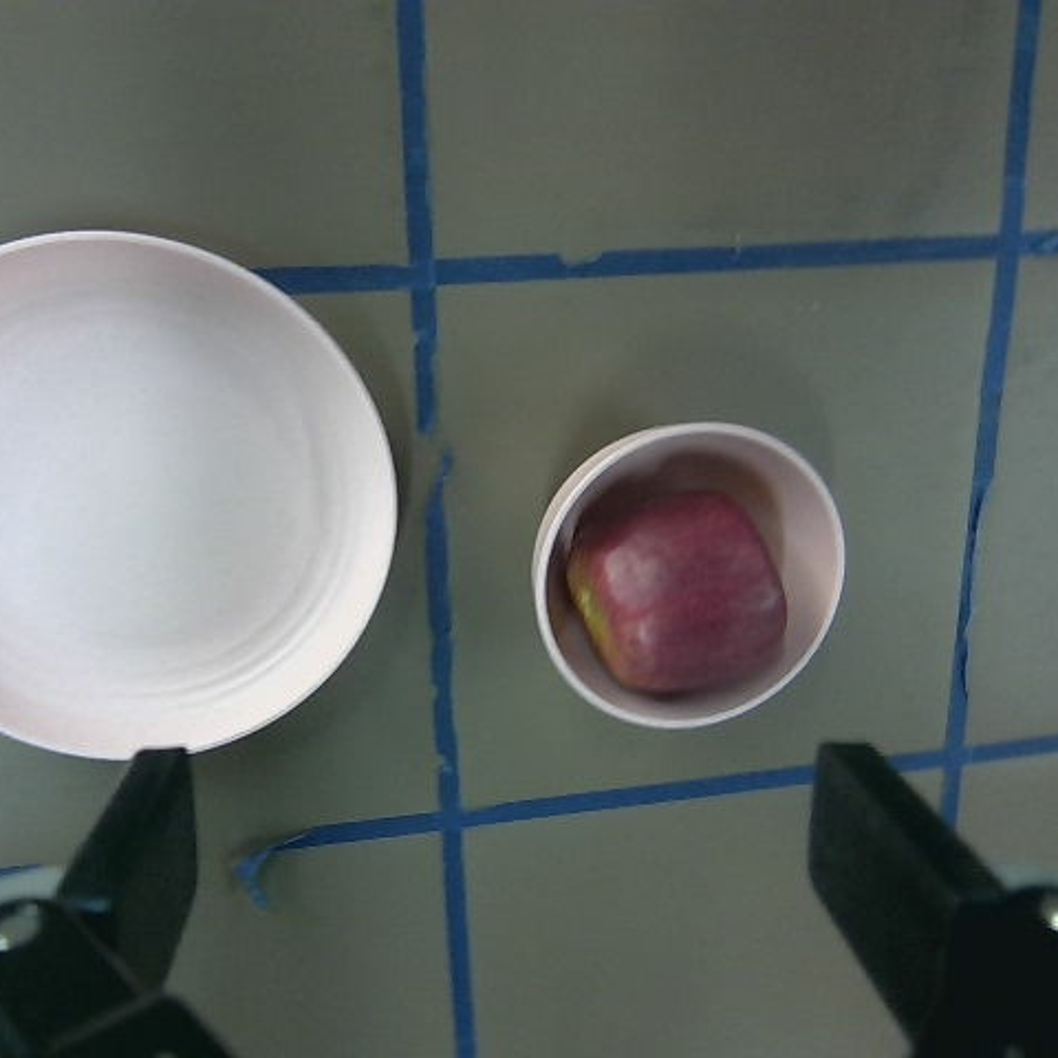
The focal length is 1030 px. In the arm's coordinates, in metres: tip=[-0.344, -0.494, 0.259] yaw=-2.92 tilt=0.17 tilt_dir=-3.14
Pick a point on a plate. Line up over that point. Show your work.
Plate: at (111, 494)
Going straight down, the gripper lands at: (368, 482)
Offset right in the image ≈ -0.096 m
Offset up in the image ≈ -0.004 m
Image right, in the arm's axes = (cos(yaw), sin(yaw)) = (cos(-2.92), sin(-2.92)) = (-0.976, -0.220)
Image up, in the arm's axes = (-sin(yaw), cos(yaw)) = (0.220, -0.976)
Move = offset right × image right + offset up × image up = -0.096 × (-0.976, -0.220) + (-0.004) × (0.220, -0.976) = (0.093, 0.025) m
Goal = tip + move = (-0.344, -0.494) + (0.093, 0.025) = (-0.251, -0.469) m
Distance to move = √(0.093² + 0.025²) = 0.096 m
Lined up before moving (within 0.02 m)? 0.096 ≥ 0.02, so no
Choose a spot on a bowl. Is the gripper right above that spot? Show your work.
Bowl: at (748, 463)
Going straight down, the gripper lands at: (368, 482)
Offset right in the image ≈ 0.145 m
Offset up in the image ≈ 0.001 m
Image right, in the arm's axes = (cos(yaw), sin(yaw)) = (cos(-2.92), sin(-2.92)) = (-0.976, -0.220)
Image up, in the arm's axes = (-sin(yaw), cos(yaw)) = (0.220, -0.976)
Move = offset right × image right + offset up × image up = 0.145 × (-0.976, -0.220) + 0.001 × (0.220, -0.976) = (-0.141, -0.033) m
Goal = tip + move = (-0.344, -0.494) + (-0.141, -0.033) = (-0.485, -0.527) m
Distance to move = √((-0.141)² + (-0.033)²) = 0.145 m
Lined up (within 0.02 m)? 0.145 ≥ 0.02, so no
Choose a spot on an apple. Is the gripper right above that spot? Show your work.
Apple: at (675, 583)
Going straight down, the gripper lands at: (368, 482)
Offset right in the image ≈ 0.105 m
Offset up in the image ≈ -0.034 m
Image right, in the arm's axes = (cos(yaw), sin(yaw)) = (cos(-2.92), sin(-2.92)) = (-0.976, -0.220)
Image up, in the arm's axes = (-sin(yaw), cos(yaw)) = (0.220, -0.976)
Move = offset right × image right + offset up × image up = 0.105 × (-0.976, -0.220) + (-0.034) × (0.220, -0.976) = (-0.110, 0.010) m
Goal = tip + move = (-0.344, -0.494) + (-0.110, 0.010) = (-0.454, -0.484) m
Distance to move = √((-0.110)² + 0.010²) = 0.110 m
Lined up (within 0.02 m)? 0.110 ≥ 0.02, so no
